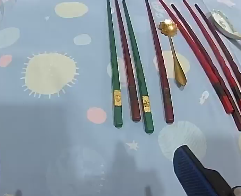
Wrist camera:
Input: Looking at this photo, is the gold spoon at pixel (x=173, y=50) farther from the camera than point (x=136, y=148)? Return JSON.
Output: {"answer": true}
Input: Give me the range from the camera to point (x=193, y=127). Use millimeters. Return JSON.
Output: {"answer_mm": 208}
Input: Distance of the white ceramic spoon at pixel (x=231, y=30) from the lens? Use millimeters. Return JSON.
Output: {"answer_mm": 314}
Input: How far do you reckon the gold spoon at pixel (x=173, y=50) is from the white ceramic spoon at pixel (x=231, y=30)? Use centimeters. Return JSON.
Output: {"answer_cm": 13.8}
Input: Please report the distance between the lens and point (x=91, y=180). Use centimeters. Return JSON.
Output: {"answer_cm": 17.1}
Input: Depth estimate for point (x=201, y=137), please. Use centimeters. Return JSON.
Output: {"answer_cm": 20.1}
